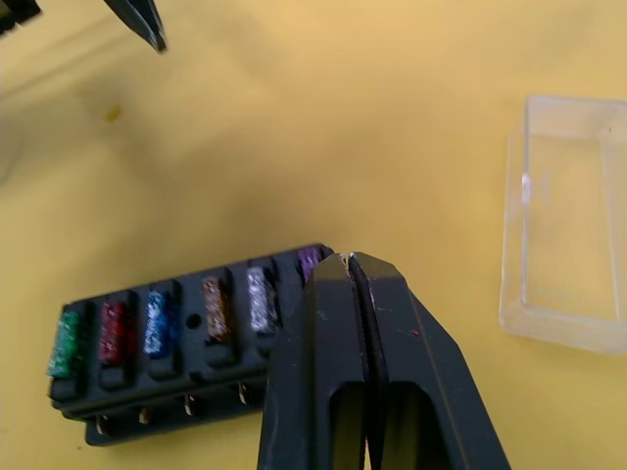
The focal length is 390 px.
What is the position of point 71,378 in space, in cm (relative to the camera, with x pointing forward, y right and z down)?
(11.2, -7.0, 4.2)

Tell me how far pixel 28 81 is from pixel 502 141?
0.274 m

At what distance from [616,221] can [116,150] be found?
8.67 inches

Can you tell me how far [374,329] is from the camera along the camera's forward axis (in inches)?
2.60

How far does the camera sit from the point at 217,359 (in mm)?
107

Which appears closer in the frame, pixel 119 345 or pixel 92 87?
pixel 119 345

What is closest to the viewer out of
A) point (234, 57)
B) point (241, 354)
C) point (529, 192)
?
point (241, 354)

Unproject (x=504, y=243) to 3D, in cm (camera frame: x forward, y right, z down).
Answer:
(14.2, 7.1, 0.4)

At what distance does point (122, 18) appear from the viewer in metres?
0.117

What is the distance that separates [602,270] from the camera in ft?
0.412

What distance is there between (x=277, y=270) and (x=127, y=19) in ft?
0.291

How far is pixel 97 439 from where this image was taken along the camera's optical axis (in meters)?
0.122

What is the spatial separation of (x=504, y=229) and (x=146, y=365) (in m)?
0.131

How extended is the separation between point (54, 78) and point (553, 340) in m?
0.292

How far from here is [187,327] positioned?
117mm

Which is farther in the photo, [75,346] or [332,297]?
[75,346]

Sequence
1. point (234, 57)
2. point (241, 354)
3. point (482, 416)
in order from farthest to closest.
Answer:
1. point (234, 57)
2. point (241, 354)
3. point (482, 416)

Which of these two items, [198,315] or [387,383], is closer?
[387,383]

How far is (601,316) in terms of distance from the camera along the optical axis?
11.9cm

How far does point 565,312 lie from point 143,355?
132 mm

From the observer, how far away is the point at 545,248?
0.134 m

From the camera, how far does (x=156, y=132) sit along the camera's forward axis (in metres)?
0.199

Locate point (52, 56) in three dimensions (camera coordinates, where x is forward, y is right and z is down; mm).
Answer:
(248, -168, -115)
